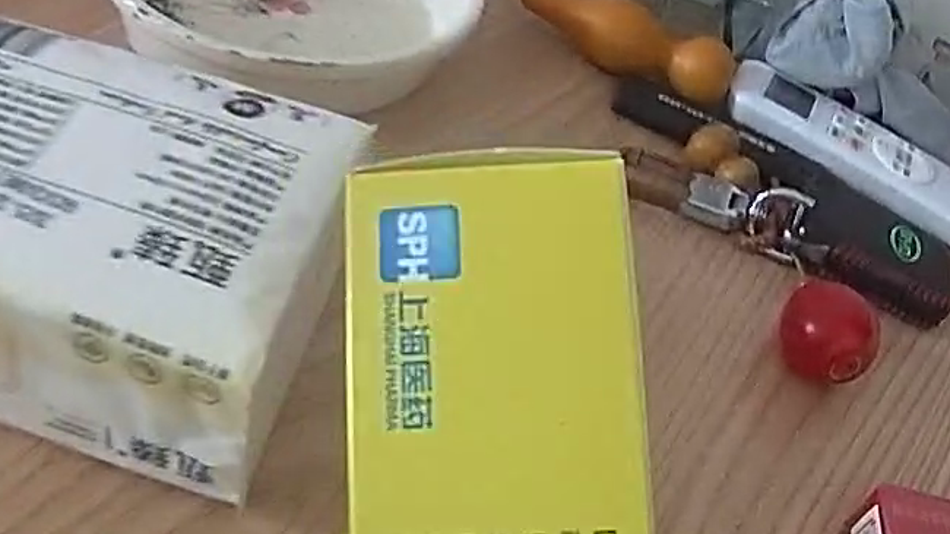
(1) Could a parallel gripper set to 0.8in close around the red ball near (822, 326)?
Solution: No.
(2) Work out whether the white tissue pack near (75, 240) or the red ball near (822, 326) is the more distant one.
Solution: The red ball.
